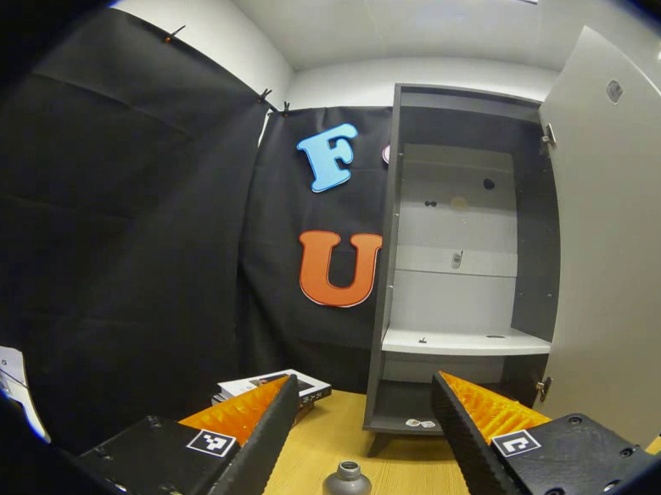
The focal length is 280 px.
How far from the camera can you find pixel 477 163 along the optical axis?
65.0 cm

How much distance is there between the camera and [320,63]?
1842mm

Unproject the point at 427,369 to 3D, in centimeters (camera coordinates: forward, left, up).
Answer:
(59.9, -23.9, -35.9)

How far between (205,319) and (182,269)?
21.1 cm

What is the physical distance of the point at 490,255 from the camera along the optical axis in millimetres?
616

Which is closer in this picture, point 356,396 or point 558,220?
point 558,220

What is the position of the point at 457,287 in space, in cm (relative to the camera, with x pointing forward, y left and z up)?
(63.4, -32.5, -11.7)

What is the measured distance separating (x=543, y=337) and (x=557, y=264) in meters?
0.173

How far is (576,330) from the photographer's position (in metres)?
0.281

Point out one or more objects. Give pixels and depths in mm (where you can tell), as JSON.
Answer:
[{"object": "small grey bottle", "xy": [346, 491]}, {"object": "dark cabinet", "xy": [456, 264], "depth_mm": 642}]

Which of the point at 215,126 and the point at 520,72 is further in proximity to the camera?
the point at 520,72

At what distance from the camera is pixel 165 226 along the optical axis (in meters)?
0.773

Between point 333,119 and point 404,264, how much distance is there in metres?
0.834

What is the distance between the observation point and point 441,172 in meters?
0.678

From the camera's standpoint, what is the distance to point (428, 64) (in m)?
1.494

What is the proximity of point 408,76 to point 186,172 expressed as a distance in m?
1.660

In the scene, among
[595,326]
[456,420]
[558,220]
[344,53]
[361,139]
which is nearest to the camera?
[456,420]

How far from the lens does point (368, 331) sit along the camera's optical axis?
828 mm
